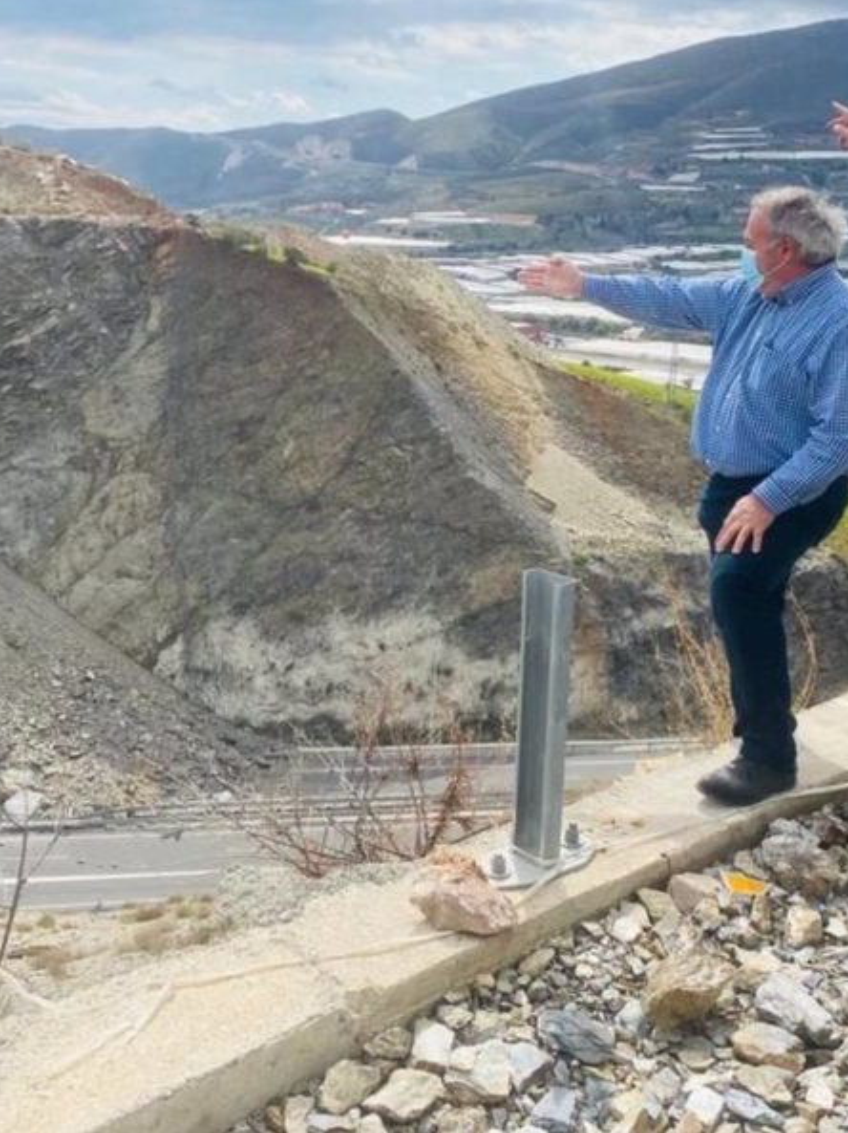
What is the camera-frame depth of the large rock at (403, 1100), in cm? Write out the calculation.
Edges: (431, 1072), (384, 1119)
Actual span across the line of sight ~ 15.1 cm
Apparent span = sqrt((431 - 384)**2 + (1119 - 1072)**2) = 66 px
Focal length ~ 1370 px
Depth = focal length * actual span / apparent span = 1370 * 15.1 / 66 = 313.4 cm
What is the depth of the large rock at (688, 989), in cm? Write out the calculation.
Edges: (642, 989), (734, 989)
Actual span across the line of sight ~ 22.4 cm
Apparent span = 734 - 642 = 92 px
Depth = focal length * actual span / apparent span = 1370 * 22.4 / 92 = 333.6 cm
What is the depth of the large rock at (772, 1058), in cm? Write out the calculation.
Edges: (738, 1025), (798, 1073)
Actual span across the line of sight ~ 18.5 cm
Apparent span = sqrt((798 - 738)**2 + (1073 - 1025)**2) = 77 px
Depth = focal length * actual span / apparent span = 1370 * 18.5 / 77 = 329.2 cm
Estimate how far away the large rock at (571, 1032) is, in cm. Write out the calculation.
Edges: (537, 1019), (614, 1052)
Actual span across the line of sight ~ 20.5 cm
Apparent span = sqrt((614 - 537)**2 + (1052 - 1019)**2) = 84 px
Depth = focal length * actual span / apparent span = 1370 * 20.5 / 84 = 334.3 cm
